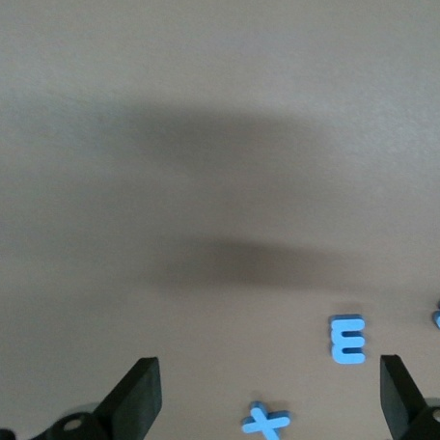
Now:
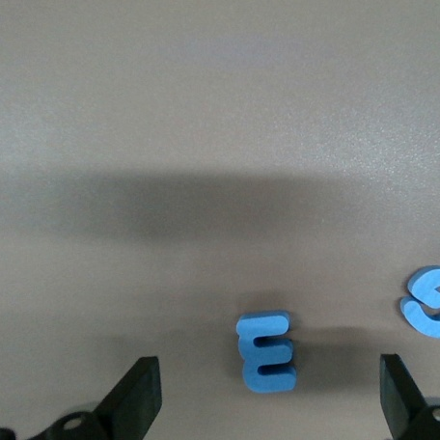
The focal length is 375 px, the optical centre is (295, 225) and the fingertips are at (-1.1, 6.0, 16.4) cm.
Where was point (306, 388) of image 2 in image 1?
[370, 362]
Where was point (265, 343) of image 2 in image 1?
[348, 335]
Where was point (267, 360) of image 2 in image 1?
[349, 345]
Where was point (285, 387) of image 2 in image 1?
[358, 361]
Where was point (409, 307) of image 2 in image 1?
out of view
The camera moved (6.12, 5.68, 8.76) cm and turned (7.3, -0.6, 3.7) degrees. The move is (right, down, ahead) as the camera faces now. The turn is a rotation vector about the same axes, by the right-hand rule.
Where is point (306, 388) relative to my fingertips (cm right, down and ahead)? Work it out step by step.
Match in image 1: (370, 362)
Lens distortion: small
Corrected for the turn = (370, 362) rotated by (-7.3, 0.6, -3.7) degrees = (389, 414)
Shift in x = 389 - 306 = 83 px
Pixels from centre = 389 - 295 = 94 px
Depth = (focal length · move right - pixels from centre · move ahead) / shift = (375 · 6.12 - 94 · 8.76) / 83 = (2295 - 823.44) / 83 = 1471.56 / 83 = 17.7 cm
Right of the camera = (x - centre x) · depth / focal length = (306 - 295) · 17.7 / 375 = 0.5 cm
Down from the camera = (y - centre y) · depth / focal length = (388 - 225) · 17.7 / 375 = 7.7 cm
From the fingertips = (right, down, depth) - fingertips = (0.5, 7.7, 17.7) - (-1.1, 6.0, 16.4) = (1.6, 1.7, 1.3) cm
Between the fingers? no
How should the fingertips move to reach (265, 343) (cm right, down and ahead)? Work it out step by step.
Match in image 1: (348, 335)
Lens distortion: small
Corrected for the turn = (348, 335) rotated by (-7.3, 0.6, -3.7) degrees = (364, 385)
Shift in x = 364 - 265 = 99 px
Pixels from centre = 364 - 295 = 69 px
Depth = (focal length · move right - pixels from centre · move ahead) / shift = (375 · 6.12 - 69 · 8.76) / 99 = (2295 - 604.44) / 99 = 1690.56 / 99 = 17.1 cm
Right of the camera = (x - centre x) · depth / focal length = (265 - 295) · 17.1 / 375 = -1.4 cm
Down from the camera = (y - centre y) · depth / focal length = (343 - 225) · 17.1 / 375 = 5.4 cm
From the fingertips = (right, down, depth) - fingertips = (-1.4, 5.4, 17.1) - (-1.1, 6.0, 16.4) = (-0.3, -0.6, 0.7) cm
Between the fingers? maybe
